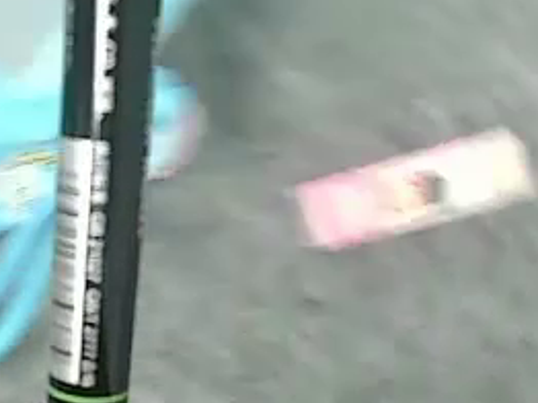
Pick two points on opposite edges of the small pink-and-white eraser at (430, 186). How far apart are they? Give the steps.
True size ≈ 6.0 cm
Edge pixels: (304, 223), (525, 160)
Size in pixels = √((525 − 304)² + (223 − 160)²) = 230 px
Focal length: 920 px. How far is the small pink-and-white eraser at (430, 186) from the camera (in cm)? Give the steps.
Distance = focal length × true size ÷ size in pixels = 920 × 6.0 ÷ 230 = 24.0 cm
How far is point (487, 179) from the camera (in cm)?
23.7
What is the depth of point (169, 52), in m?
0.239
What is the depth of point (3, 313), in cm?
23.4
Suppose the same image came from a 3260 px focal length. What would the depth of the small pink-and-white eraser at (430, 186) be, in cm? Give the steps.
Distance = focal length × true size ÷ size in pixels = 3260 × 6.0 ÷ 230 = 85.0 cm
